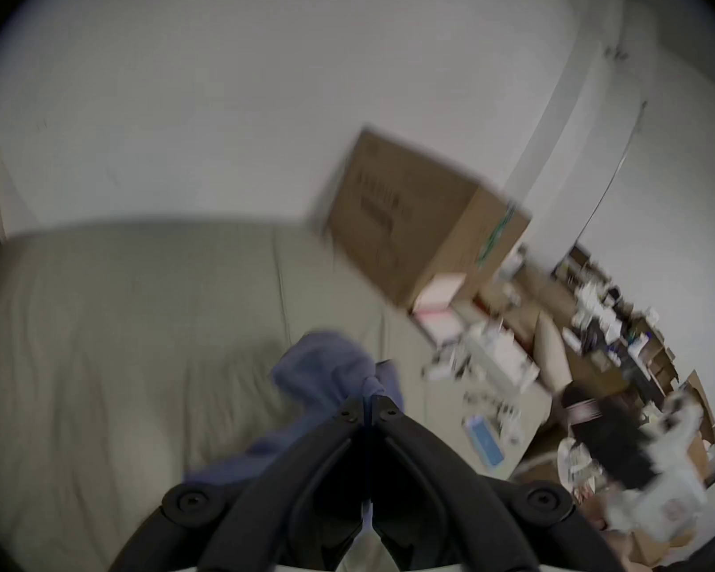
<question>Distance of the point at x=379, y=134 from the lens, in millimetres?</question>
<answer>872 mm.</answer>
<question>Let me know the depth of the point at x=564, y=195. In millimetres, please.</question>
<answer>1925 mm.</answer>
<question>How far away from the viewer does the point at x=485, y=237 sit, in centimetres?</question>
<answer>75.0 cm.</answer>
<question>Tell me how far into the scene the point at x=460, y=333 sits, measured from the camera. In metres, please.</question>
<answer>0.836 m.</answer>
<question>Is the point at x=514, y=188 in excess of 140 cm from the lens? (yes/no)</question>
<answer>Yes.</answer>
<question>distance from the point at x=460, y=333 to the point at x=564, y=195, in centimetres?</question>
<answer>236.1 cm.</answer>
